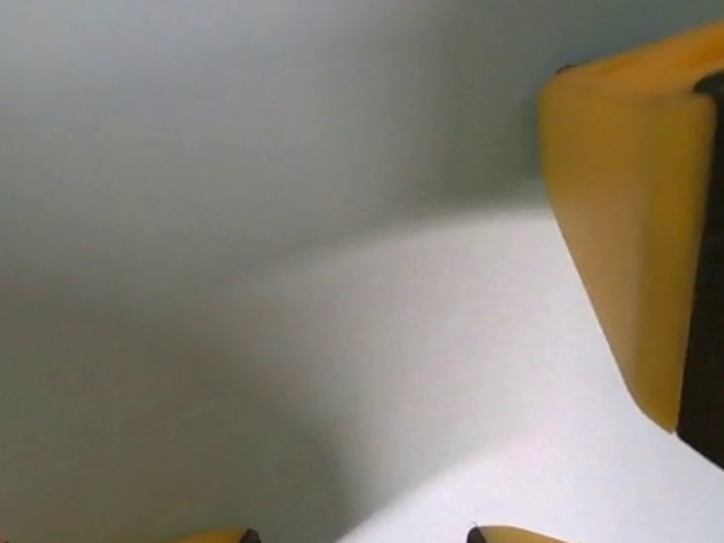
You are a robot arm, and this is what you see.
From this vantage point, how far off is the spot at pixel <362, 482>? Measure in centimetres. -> 10.2 cm
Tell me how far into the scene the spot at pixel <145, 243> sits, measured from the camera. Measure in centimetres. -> 8.1 cm
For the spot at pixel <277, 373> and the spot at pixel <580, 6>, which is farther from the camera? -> The spot at pixel <580, 6>
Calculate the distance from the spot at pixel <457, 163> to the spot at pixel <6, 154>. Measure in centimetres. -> 6.0 cm
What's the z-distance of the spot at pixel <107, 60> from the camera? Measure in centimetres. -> 7.6 cm
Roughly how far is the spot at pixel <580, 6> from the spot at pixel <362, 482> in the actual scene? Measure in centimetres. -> 8.2 cm
